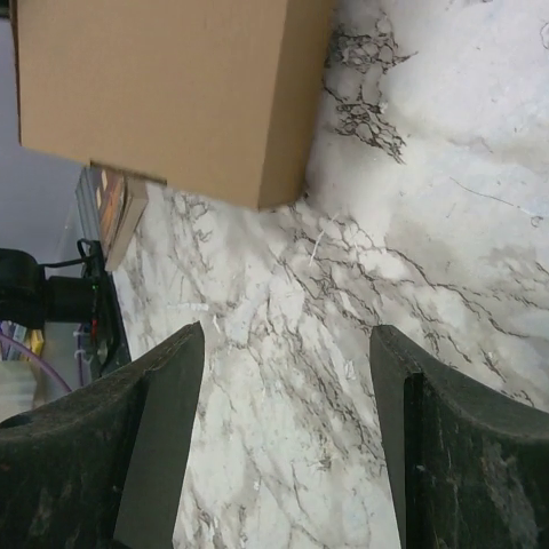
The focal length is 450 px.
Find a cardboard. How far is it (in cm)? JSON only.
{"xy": [187, 94], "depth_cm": 24.8}
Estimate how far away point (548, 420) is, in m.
0.070
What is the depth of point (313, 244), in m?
0.286
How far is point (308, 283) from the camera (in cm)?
28.6
